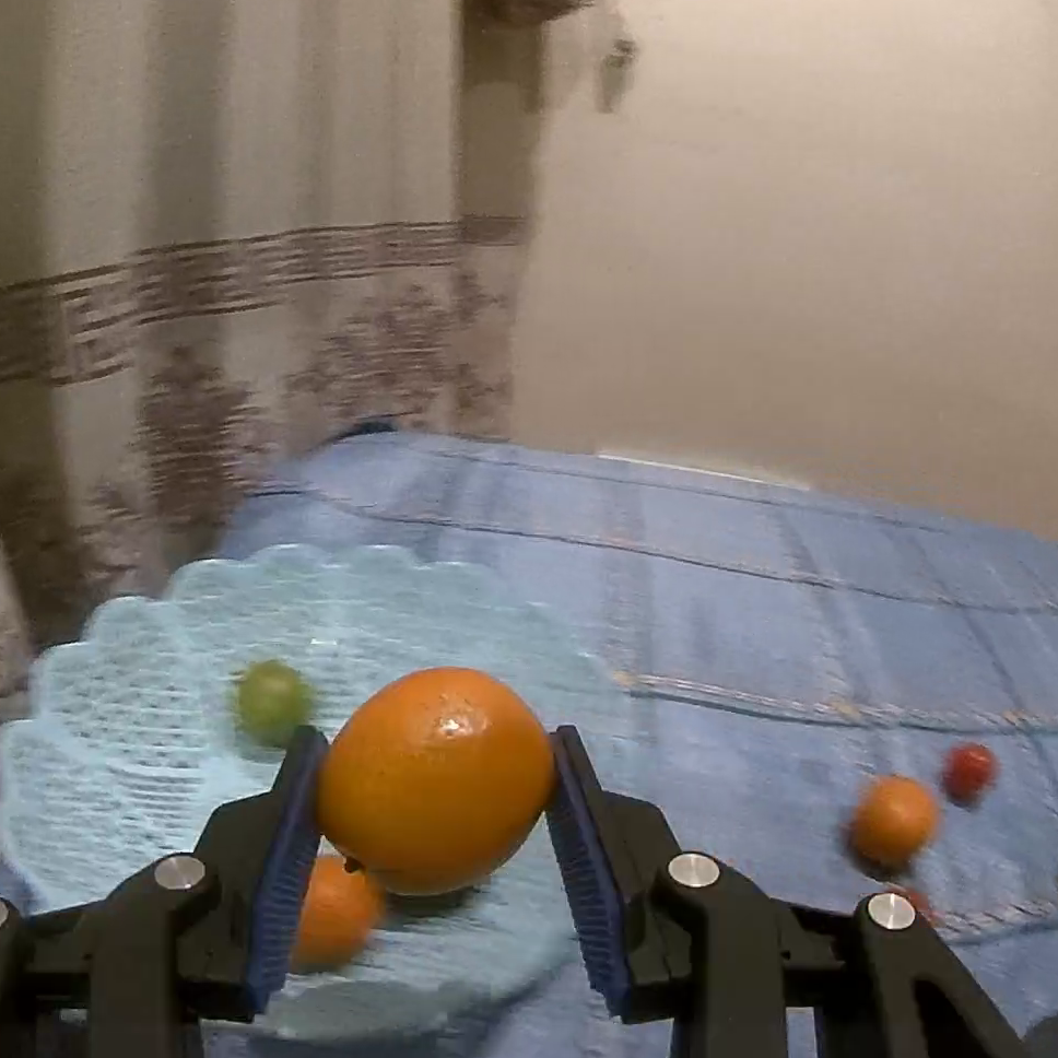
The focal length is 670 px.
Question: For horizontal centring in the photo, must the pale blue lattice basket @ (125, 756) travel left or right?
Answer: right

Question: Horizontal direction for moving the pale blue lattice basket @ (125, 756) to the orange fruit @ (435, 780)? (left/right)
Answer: right

Question: Does the orange fruit @ (435, 780) span more than 5.3 cm in width?
Answer: Nope

